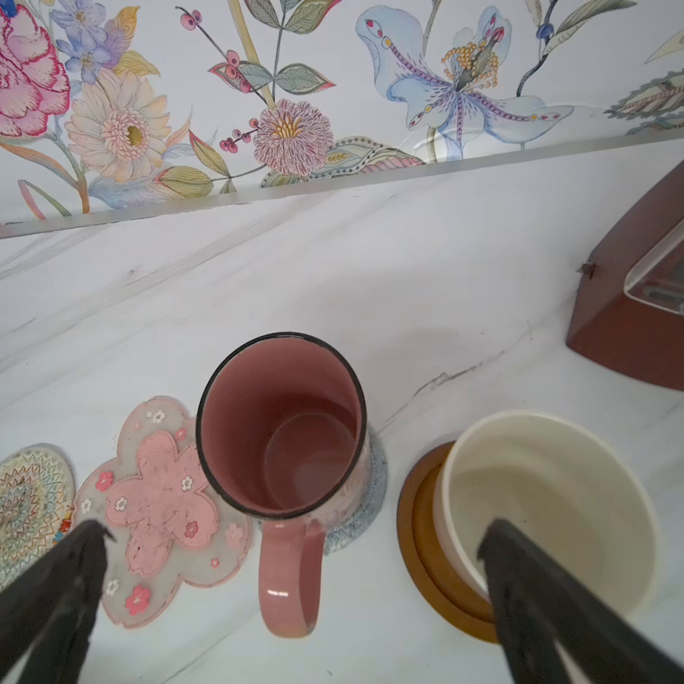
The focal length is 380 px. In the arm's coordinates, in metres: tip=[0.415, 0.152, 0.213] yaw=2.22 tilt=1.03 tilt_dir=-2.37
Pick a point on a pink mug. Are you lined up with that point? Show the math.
Pink mug: at (317, 466)
Where the gripper would land if lowered vertically: (344, 562)
Offset right in the picture ≈ -0.014 m
Offset up in the picture ≈ 0.057 m
Picture right, in the arm's axes = (cos(yaw), sin(yaw)) = (cos(2.22), sin(2.22)) = (-0.605, 0.797)
Picture up, in the arm's axes = (-sin(yaw), cos(yaw)) = (-0.797, -0.605)
Move = offset right * picture right + offset up * picture up = -0.014 * (-0.605, 0.797) + 0.057 * (-0.797, -0.605) = (-0.037, -0.046) m
Goal = tip + move = (0.415, 0.152) + (-0.037, -0.046) = (0.378, 0.106) m
Length of the move = sqrt((-0.037)^2 + (-0.046)^2) = 0.059 m
Lined up (within 0.02 m)? 0.059 >= 0.02, so no
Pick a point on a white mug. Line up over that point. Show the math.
White mug: at (529, 468)
Where the gripper would land if lowered vertically: (344, 562)
Offset right in the picture ≈ 0.112 m
Offset up in the picture ≈ 0.040 m
Picture right, in the arm's axes = (cos(yaw), sin(yaw)) = (cos(2.22), sin(2.22)) = (-0.605, 0.797)
Picture up, in the arm's axes = (-sin(yaw), cos(yaw)) = (-0.797, -0.605)
Move = offset right * picture right + offset up * picture up = 0.112 * (-0.605, 0.797) + 0.040 * (-0.797, -0.605) = (-0.100, 0.065) m
Goal = tip + move = (0.415, 0.152) + (-0.100, 0.065) = (0.315, 0.217) m
Length of the move = sqrt((-0.100)^2 + 0.065^2) = 0.119 m
Lined up already (within 0.02 m)? 0.119 >= 0.02, so no
